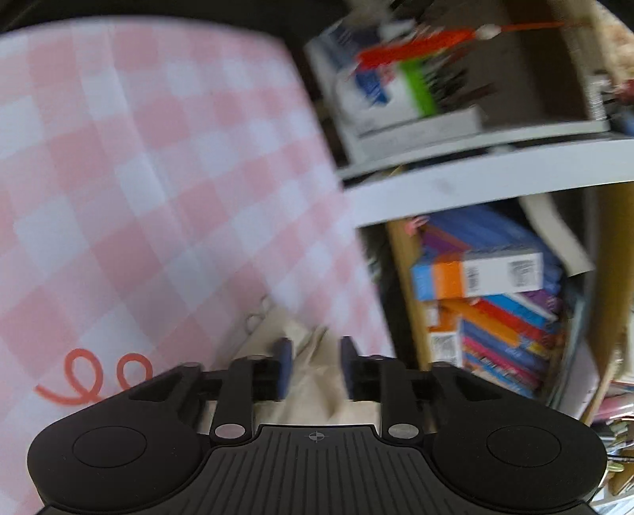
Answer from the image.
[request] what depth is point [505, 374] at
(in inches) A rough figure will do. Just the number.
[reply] 16
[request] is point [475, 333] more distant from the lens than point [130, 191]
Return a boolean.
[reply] true
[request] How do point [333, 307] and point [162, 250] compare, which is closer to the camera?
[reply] point [162, 250]
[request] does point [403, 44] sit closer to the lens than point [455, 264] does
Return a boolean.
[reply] true
